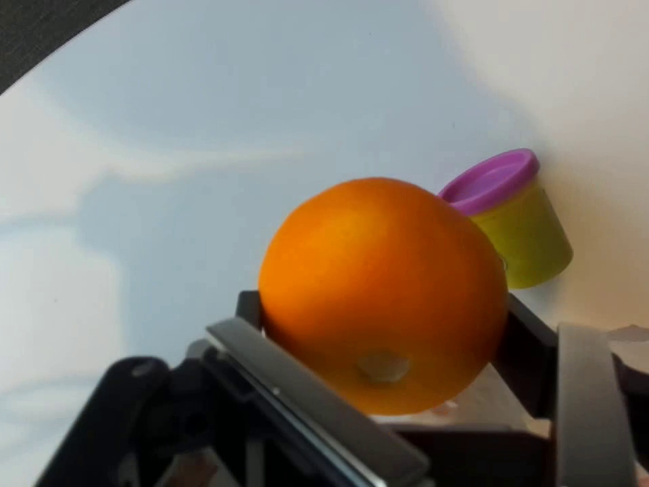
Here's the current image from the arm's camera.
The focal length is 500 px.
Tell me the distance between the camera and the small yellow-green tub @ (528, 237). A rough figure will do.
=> 24 centimeters
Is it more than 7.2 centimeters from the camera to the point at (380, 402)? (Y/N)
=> Y
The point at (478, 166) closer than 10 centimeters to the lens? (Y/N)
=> N
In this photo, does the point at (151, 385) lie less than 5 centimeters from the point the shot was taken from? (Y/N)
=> N
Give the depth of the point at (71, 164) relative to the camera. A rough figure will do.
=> 26 centimeters
